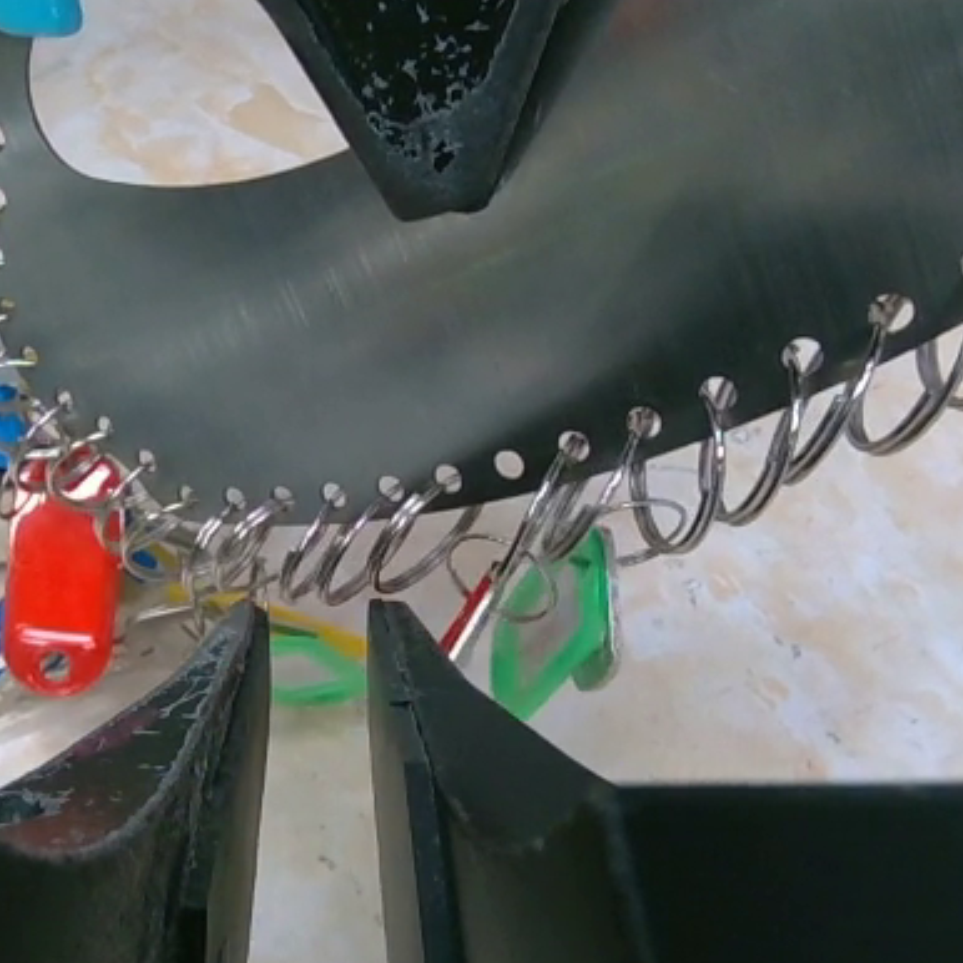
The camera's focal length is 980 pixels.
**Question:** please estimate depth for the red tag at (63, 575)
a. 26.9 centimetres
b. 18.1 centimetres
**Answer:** b.

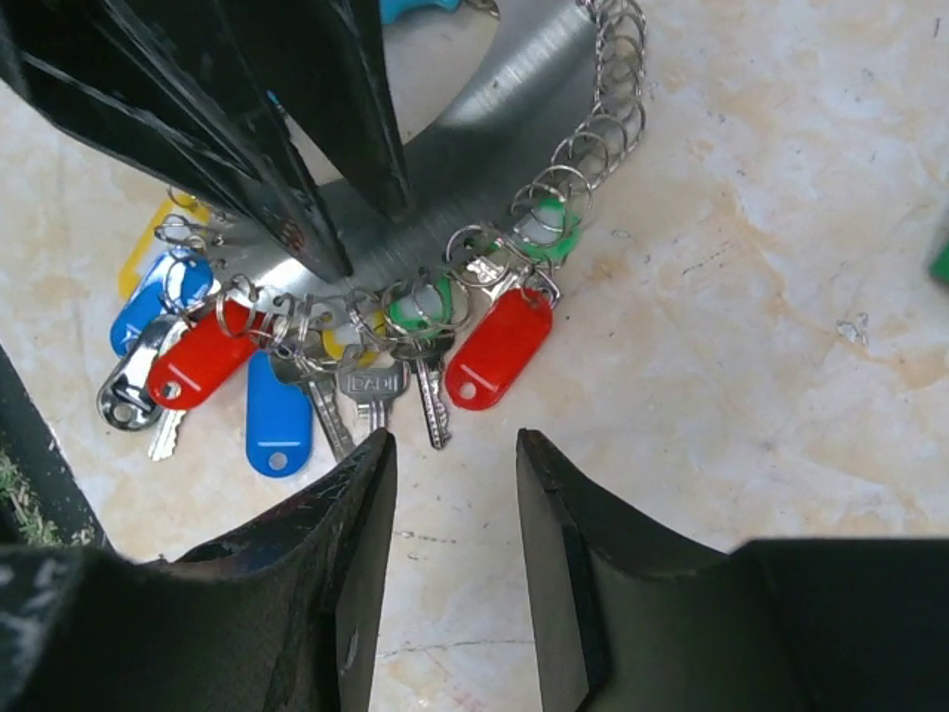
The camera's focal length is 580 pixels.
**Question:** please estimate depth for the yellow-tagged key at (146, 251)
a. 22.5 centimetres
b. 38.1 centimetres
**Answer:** a.

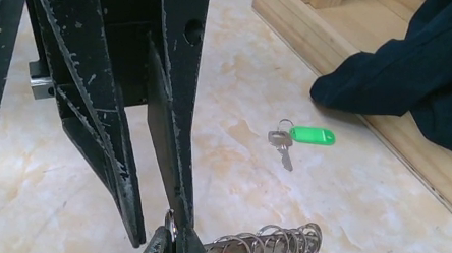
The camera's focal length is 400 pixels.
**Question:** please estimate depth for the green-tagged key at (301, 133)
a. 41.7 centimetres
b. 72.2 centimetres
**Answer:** a.

